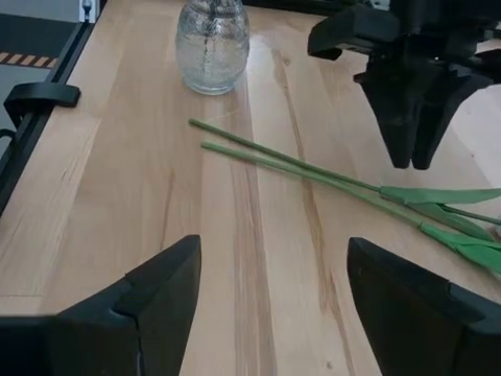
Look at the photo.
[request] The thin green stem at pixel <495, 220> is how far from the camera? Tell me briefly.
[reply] Its depth is about 11.3 inches.
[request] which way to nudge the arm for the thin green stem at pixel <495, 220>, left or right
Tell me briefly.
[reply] For the thin green stem at pixel <495, 220>, it's right.
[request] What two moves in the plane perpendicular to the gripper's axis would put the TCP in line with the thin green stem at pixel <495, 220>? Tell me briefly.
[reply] You'd move 8.0 inches right and 2.8 inches down.
